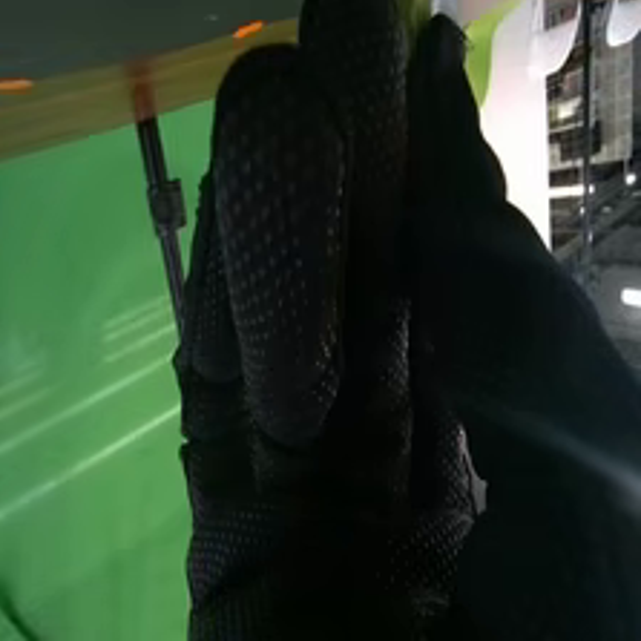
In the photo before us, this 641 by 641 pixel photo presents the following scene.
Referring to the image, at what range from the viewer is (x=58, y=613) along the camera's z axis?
107.6 centimetres

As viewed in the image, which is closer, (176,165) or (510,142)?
(176,165)

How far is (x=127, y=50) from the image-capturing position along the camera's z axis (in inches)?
8.37

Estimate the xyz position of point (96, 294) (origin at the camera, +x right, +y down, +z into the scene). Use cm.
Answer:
(-70.6, -4.6, 101.7)

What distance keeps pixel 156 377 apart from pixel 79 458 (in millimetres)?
268

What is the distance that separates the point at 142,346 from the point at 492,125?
2.53 meters

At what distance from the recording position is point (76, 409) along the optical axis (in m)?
1.03

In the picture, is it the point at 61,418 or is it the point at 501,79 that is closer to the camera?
the point at 61,418

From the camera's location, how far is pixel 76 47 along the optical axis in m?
0.19

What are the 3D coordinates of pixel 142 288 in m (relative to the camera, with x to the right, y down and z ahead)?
(-0.588, -0.059, 1.068)

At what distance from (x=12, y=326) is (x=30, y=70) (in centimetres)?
105.0

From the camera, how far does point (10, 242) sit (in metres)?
0.93

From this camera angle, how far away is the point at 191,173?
1.09 meters

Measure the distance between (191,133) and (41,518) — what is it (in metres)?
0.84

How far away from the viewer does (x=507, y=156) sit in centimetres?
256.0

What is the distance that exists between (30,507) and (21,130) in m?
1.09

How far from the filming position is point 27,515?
3.322 ft

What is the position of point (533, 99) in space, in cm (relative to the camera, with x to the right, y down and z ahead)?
(175.3, -102.8, 263.9)

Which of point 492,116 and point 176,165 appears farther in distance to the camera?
point 492,116

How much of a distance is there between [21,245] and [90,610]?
2.322 feet

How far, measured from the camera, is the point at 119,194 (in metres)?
1.01
